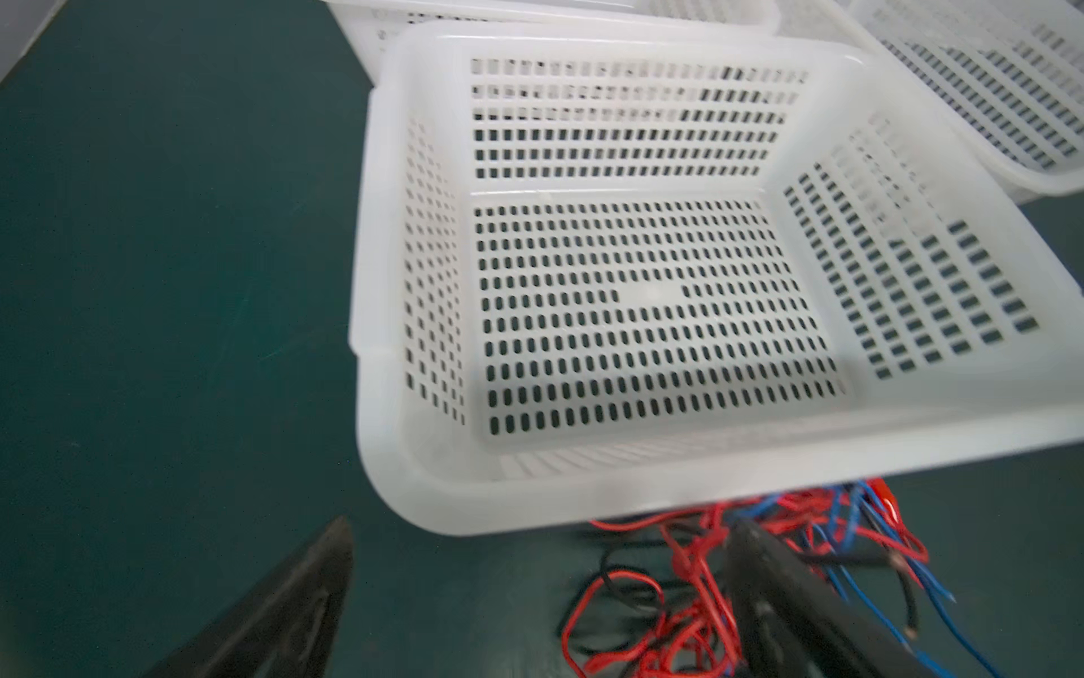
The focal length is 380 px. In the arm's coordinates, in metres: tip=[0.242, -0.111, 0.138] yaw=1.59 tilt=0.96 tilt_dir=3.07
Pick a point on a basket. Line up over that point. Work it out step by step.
Basket: pixel (702, 281)
Where the gripper would land: (502, 543)
Offset right in the image ≈ 0.150 m
Offset up in the image ≈ 0.168 m
Image right, in the arm's axes = (cos(yaw), sin(yaw)) = (cos(1.59), sin(1.59)) = (-0.019, 1.000)
Image up, in the arm's axes = (-sin(yaw), cos(yaw)) = (-1.000, -0.019)
Move = offset right · image right + offset up · image up = 0.150 · (-0.019, 1.000) + 0.168 · (-1.000, -0.019) = (-0.171, 0.147) m
Goal = tip + move = (0.242, -0.111) + (-0.171, 0.147) = (0.071, 0.036) m
Length of the move = √((-0.171)² + 0.147²) = 0.225 m
Lined up before the move (within 0.02 m)? 0.225 ≥ 0.02, so no
